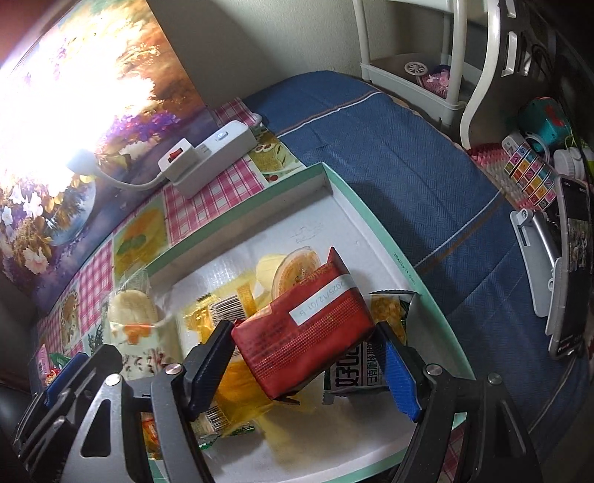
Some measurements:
- distance camera to the white date sticker at (323, 300): 104 millimeters
- the surface at (367, 334) z-depth: 98 millimeters
- distance between the white date sticker at (323, 300) and the surface at (356, 148): 195 millimeters
- nearest pick (the surface at (356, 333), the surface at (356, 148)): The surface at (356, 333)
- the surface at (257, 286) depth (from camera): 170 millimeters
